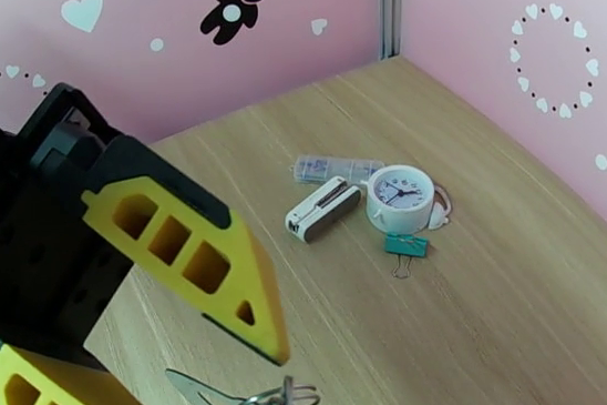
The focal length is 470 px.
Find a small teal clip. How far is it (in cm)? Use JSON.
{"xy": [412, 246], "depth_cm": 54.8}
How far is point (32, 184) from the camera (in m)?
0.123
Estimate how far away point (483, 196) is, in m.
0.606
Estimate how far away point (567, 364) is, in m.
0.422
